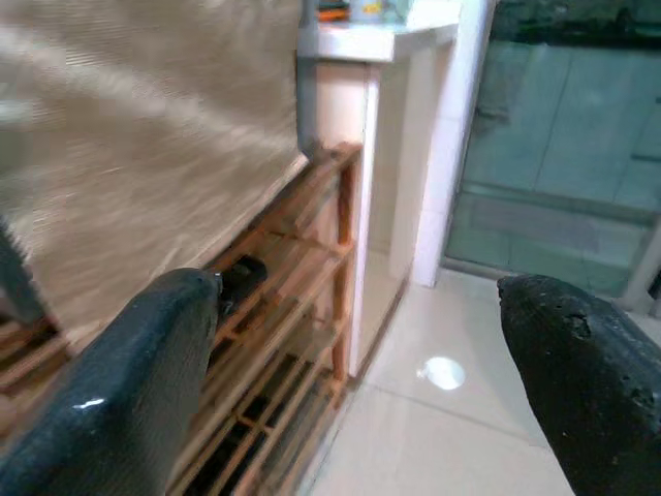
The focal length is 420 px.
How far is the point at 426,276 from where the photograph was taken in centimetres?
139.7

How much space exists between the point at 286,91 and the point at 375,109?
21.0 cm

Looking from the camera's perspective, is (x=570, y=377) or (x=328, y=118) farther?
(x=328, y=118)

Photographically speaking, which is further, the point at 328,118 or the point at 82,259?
the point at 328,118

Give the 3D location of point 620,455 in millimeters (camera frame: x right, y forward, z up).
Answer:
(43, 63, -32)

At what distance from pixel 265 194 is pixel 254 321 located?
0.212 metres

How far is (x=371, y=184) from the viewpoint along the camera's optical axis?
0.767m

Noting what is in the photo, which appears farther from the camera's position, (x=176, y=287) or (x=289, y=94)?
(x=289, y=94)

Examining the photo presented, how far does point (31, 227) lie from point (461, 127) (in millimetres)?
1086

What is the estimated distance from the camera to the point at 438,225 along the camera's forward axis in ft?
4.266

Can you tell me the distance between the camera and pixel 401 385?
1053 mm

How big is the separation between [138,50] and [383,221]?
2.177 ft

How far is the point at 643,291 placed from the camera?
4.255ft

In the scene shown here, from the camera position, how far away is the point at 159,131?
0.335m

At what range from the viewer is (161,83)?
1.076 ft

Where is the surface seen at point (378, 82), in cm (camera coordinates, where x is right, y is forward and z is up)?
(7.4, 66.9, 25.5)

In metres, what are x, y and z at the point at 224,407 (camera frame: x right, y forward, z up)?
(-0.134, 0.523, -0.205)

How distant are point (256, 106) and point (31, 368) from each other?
1.043 ft

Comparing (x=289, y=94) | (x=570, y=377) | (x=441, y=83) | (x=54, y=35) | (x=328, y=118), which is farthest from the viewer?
(x=441, y=83)

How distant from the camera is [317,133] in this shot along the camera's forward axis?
0.720 meters

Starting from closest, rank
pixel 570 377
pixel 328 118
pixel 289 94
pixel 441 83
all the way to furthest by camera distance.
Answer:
1. pixel 570 377
2. pixel 289 94
3. pixel 328 118
4. pixel 441 83

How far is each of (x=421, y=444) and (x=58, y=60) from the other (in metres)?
0.937

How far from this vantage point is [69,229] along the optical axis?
0.283 metres
